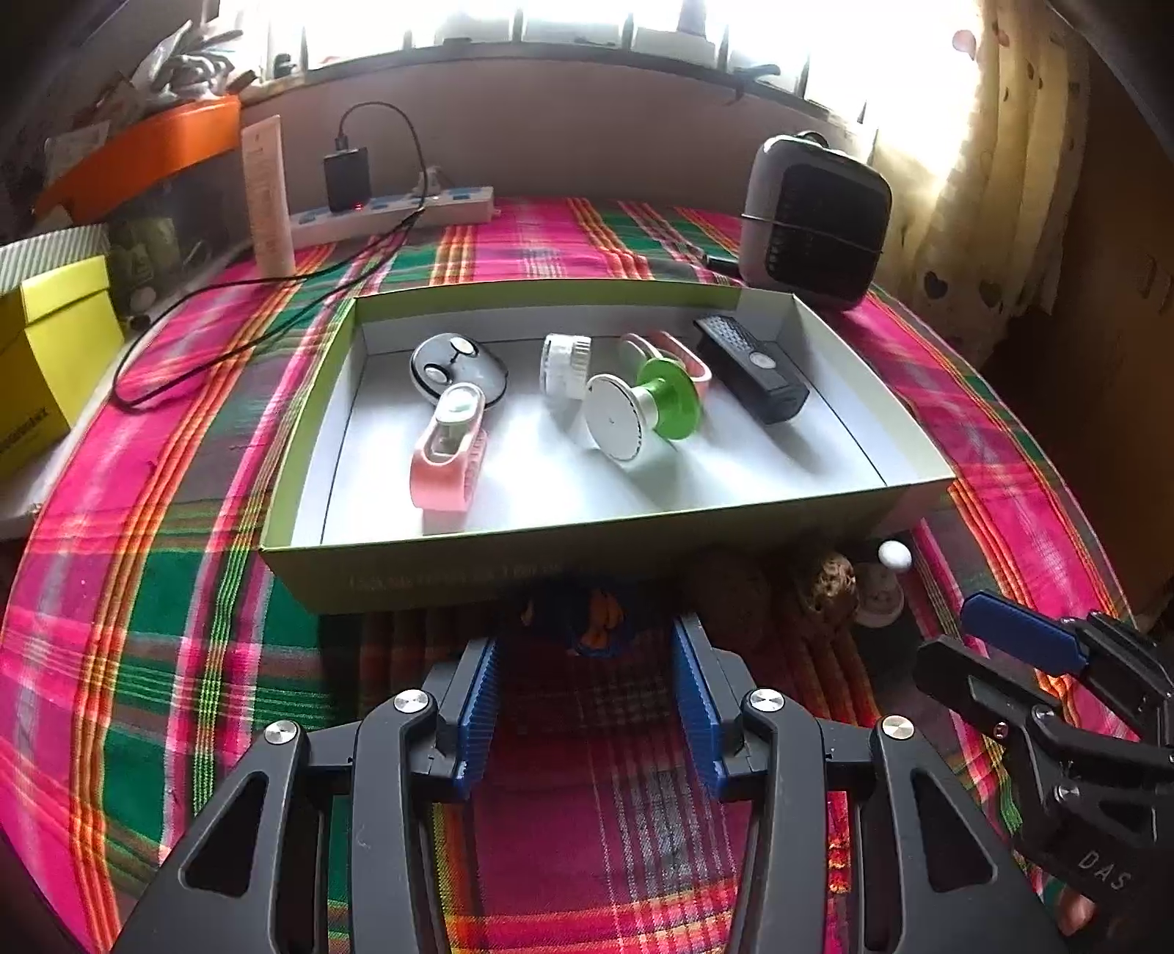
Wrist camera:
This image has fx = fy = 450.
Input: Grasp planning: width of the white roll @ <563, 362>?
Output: 1.9 centimetres.
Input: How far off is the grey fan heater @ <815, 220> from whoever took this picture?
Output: 25.1 centimetres.
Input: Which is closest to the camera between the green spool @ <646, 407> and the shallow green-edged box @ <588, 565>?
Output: The shallow green-edged box.
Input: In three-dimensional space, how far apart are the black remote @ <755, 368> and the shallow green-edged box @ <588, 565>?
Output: 12.6 centimetres.
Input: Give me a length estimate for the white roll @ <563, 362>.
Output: 2.8 centimetres.
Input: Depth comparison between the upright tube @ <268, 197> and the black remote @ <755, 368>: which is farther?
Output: The upright tube.
